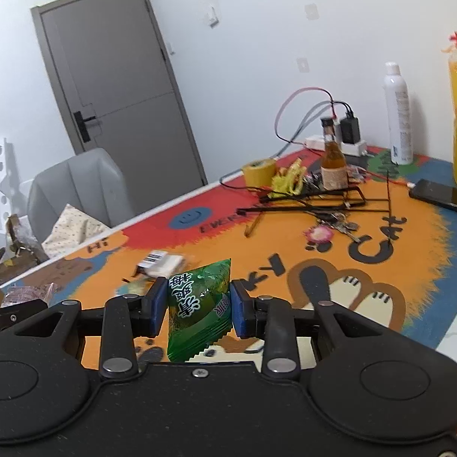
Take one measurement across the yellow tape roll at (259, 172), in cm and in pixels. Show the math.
True span ≈ 7.2 cm
Edges: (243, 176), (275, 171)
Span in the image = √((275 - 243)² + (176 - 171)²) = 32 px
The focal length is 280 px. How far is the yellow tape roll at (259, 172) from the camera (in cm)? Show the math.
Distance = focal length × true span / span in the image = 280 × 7.2 / 32 = 63.0 cm
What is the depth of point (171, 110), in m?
2.015
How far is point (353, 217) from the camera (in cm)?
41.4
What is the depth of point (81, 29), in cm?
155.7
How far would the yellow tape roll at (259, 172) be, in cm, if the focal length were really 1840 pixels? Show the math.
Distance = focal length × true span / span in the image = 1840 × 7.2 / 32 = 414.0 cm
